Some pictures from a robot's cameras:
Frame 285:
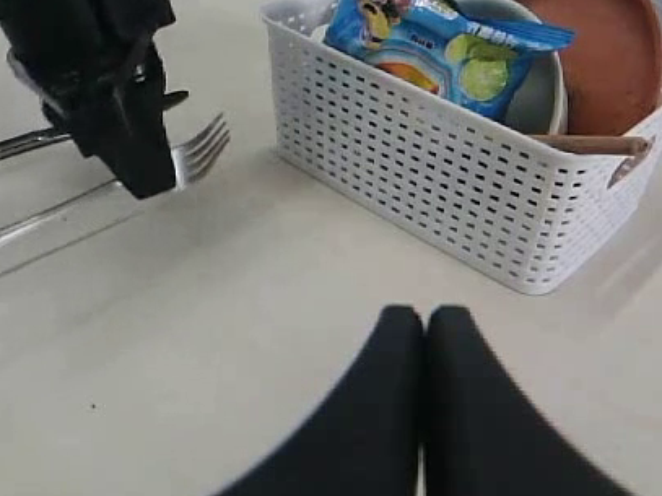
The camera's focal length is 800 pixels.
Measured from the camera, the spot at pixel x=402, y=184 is forty-three centimetres away.
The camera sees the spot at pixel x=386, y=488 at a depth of seven centimetres.
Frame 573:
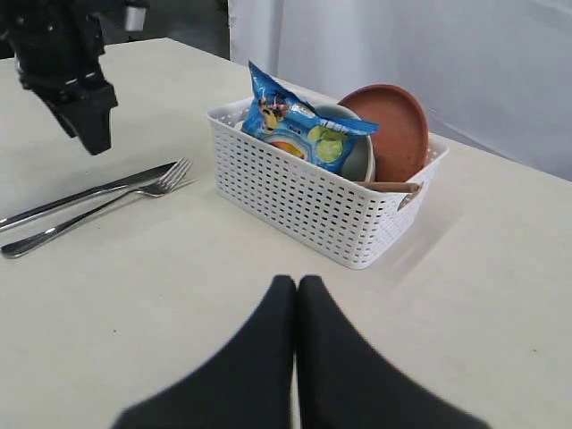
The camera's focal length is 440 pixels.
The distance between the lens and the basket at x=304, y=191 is forty centimetres.
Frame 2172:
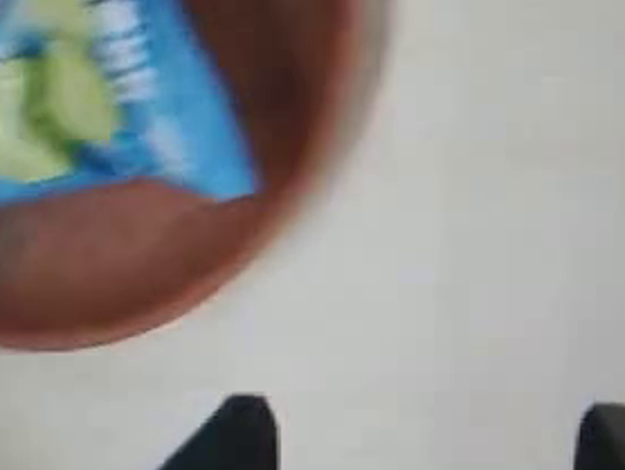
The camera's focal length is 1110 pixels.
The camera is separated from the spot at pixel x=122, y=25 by twenty-one centimetres.
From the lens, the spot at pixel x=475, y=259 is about twenty-five centimetres away.
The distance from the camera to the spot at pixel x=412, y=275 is twenty-six centimetres.
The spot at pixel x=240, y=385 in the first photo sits thirty-six centimetres from the camera.
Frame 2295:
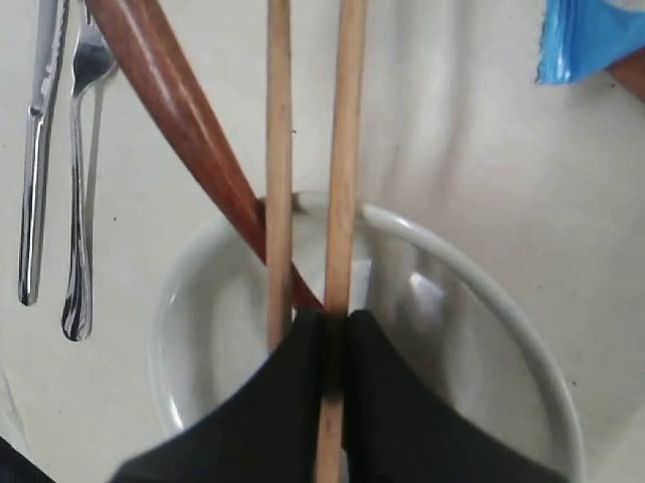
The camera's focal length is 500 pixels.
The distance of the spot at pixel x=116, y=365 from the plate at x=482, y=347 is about nineteen centimetres.
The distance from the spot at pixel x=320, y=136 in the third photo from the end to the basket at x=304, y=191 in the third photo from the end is five centimetres.
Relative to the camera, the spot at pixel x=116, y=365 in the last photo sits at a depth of twenty-six centimetres.
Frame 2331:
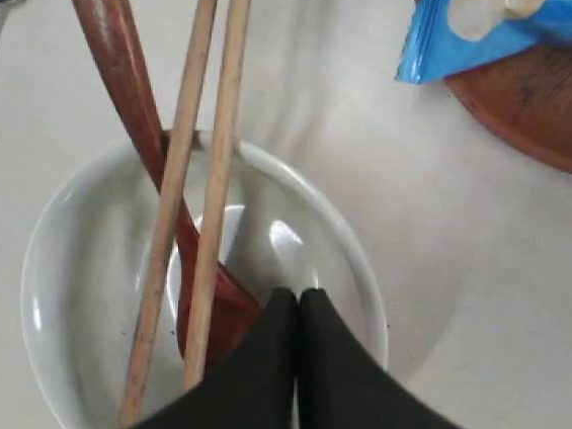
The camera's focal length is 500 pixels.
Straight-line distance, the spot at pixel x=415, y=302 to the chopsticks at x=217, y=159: ten centimetres.
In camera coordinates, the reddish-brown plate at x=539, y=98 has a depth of sixteen centimetres.
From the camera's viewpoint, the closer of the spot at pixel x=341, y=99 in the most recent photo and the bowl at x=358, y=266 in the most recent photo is the bowl at x=358, y=266 in the most recent photo.
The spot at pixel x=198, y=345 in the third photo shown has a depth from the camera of twenty-seven centimetres.
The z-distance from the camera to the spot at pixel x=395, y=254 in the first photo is forty-three centimetres.
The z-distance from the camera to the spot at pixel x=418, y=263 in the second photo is forty-three centimetres.
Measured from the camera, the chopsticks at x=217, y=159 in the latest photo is fifteen centimetres away.
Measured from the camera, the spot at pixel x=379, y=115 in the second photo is forty-six centimetres away.
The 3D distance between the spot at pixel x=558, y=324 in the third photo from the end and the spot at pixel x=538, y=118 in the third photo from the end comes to five centimetres.
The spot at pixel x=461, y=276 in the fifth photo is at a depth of nineteen centimetres.
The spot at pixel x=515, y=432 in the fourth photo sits seventeen centimetres from the camera.
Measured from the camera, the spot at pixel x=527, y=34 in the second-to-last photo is fourteen centimetres away.
